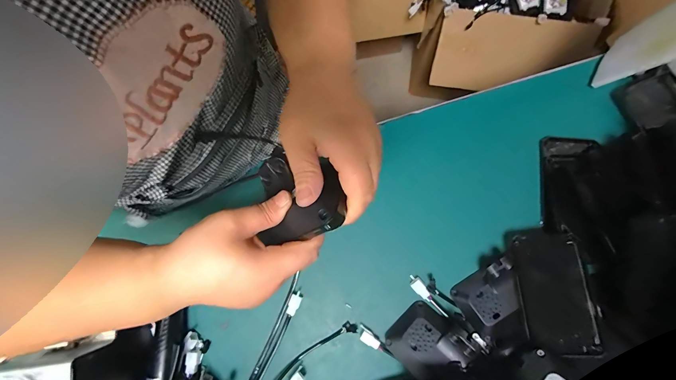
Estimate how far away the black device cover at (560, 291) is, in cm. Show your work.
Edge pixels: (539, 227), (569, 355)
Actual size ≈ 19.1 cm
Apparent size = √((569 − 539)² + (355 − 227)²) = 131 px
Focal length ≈ 300 px
Depth = focal length × actual size / apparent size = 300 × 19.1 / 131 = 43.7 cm
